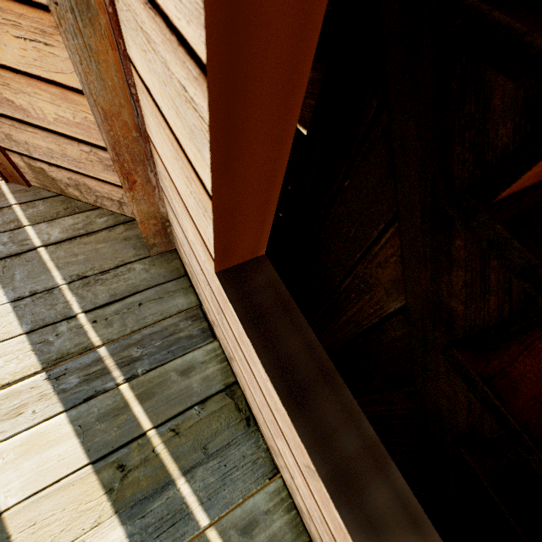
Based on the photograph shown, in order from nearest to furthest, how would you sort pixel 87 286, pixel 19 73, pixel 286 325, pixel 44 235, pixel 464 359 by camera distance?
pixel 464 359 → pixel 286 325 → pixel 19 73 → pixel 87 286 → pixel 44 235

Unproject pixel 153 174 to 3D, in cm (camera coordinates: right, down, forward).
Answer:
(-56, -46, 129)

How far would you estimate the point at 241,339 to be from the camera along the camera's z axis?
942 mm

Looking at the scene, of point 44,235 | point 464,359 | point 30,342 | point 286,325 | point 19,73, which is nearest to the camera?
point 464,359

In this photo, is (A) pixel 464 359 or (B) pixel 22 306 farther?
(B) pixel 22 306

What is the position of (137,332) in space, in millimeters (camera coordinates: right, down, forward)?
(-749, 345, 1521)

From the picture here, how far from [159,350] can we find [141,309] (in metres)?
0.27

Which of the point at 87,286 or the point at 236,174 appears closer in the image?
the point at 236,174

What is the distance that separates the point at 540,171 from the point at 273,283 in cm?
70

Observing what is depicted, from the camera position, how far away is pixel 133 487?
119 cm

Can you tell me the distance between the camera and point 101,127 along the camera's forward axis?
3.33 ft

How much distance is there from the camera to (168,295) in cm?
166

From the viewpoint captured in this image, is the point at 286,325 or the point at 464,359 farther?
the point at 286,325

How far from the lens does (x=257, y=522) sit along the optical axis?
120cm

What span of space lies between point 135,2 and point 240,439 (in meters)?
1.62

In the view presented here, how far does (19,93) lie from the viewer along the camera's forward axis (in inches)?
50.3

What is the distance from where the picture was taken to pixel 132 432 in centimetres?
129

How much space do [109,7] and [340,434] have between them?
1375mm

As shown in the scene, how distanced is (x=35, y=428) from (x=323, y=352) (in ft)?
4.54

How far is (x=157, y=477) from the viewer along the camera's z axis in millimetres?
1225

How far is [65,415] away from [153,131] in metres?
1.34

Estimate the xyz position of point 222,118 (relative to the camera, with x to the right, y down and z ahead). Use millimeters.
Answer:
(-87, -272, 485)

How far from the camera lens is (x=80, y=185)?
5.73 ft
